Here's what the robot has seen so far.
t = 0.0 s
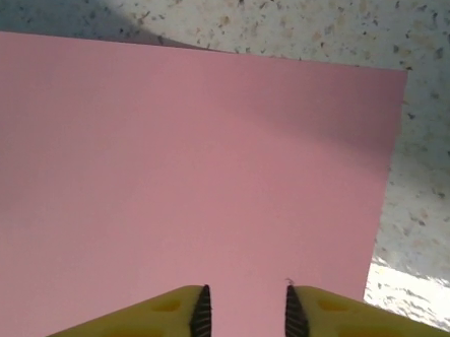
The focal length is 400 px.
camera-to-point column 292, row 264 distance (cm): 14.5
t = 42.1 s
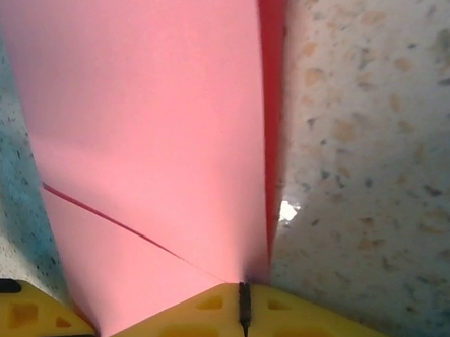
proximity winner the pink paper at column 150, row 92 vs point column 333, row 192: point column 333, row 192
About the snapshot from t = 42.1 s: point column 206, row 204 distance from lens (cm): 9.4
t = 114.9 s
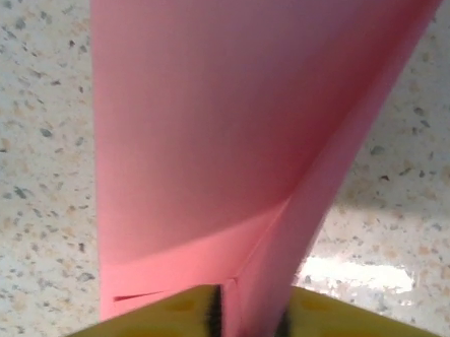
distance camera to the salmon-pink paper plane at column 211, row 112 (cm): 11.6
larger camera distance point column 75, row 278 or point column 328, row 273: point column 75, row 278
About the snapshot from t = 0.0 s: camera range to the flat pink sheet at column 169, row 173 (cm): 15.5
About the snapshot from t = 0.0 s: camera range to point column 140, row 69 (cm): 14.7
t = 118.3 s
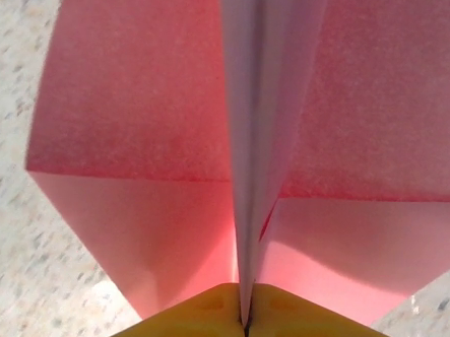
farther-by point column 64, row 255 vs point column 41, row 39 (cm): 2.9
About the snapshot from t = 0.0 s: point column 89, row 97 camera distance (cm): 15.2
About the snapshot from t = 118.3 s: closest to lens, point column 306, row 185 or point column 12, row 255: point column 306, row 185
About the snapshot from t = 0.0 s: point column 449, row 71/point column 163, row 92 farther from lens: point column 163, row 92
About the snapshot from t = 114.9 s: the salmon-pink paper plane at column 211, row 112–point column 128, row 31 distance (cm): 3.4
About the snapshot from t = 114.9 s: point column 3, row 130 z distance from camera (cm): 14.0
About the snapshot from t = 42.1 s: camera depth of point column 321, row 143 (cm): 6.9
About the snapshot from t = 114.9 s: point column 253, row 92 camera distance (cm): 11.1
